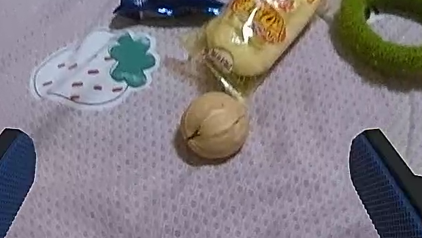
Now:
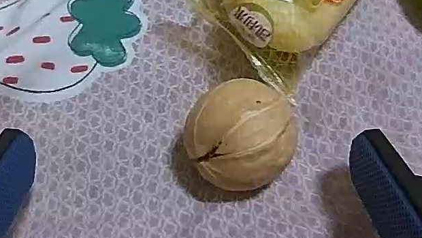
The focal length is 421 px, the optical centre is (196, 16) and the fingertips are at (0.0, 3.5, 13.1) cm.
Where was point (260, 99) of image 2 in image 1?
[224, 103]
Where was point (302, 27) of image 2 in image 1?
[254, 60]
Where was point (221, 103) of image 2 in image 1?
[200, 106]
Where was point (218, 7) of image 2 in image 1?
[203, 48]
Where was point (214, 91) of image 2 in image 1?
[198, 99]
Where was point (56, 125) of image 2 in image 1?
[103, 123]
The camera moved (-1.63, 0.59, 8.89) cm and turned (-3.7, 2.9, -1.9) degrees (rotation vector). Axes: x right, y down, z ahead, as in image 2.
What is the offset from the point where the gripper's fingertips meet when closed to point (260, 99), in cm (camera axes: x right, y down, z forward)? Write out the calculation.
Match in image 1: (224, 103)
Lens distortion: small
With the camera's turn undone = (224, 103) rotated by (3.7, -2.9, 1.9) degrees = (200, 75)
Shift in x = 200 - 260 = -60 px
Pixels from centre = 200 - 196 = 4 px
Depth = (focal length · move right - pixels from centre · move ahead) / shift = (421 · (-1.63) - 4 · 8.89) / (-60) = (-686.23 - 35.56) / (-60) = -721.79 / (-60) = 12.0 cm
Right of the camera = (x - centre x) · depth / focal length = (260 - 196) · 12.0 / 421 = 1.8 cm
Down from the camera = (y - centre y) · depth / focal length = (99 - 16) · 12.0 / 421 = 2.4 cm
Offset = (right, down, depth) - fingertips = (1.8, 2.4, 12.0) - (0.0, 3.5, 13.1) = (1.8, -1.1, -1.1) cm
Would closing now pinch that exact spot? maybe
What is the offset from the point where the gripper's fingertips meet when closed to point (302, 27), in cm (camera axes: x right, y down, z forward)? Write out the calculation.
Match in image 1: (254, 60)
Lens distortion: small
With the camera's turn undone = (254, 60) rotated by (3.7, -2.9, 1.9) degrees = (231, 34)
Shift in x = 231 - 302 = -71 px
Pixels from centre = 231 - 196 = 35 px
Depth = (focal length · move right - pixels from centre · move ahead) / shift = (421 · (-1.63) - 35 · 8.89) / (-71) = (-686.23 - 311.15) / (-71) = -997.38 / (-71) = 14.0 cm
Right of the camera = (x - centre x) · depth / focal length = (302 - 196) · 14.0 / 421 = 3.5 cm
Down from the camera = (y - centre y) · depth / focal length = (27 - 16) · 14.0 / 421 = 0.4 cm
Offset = (right, down, depth) - fingertips = (3.5, 0.4, 14.0) - (0.0, 3.5, 13.1) = (3.5, -3.1, 0.9) cm
Would closing now pinch that exact spot? no
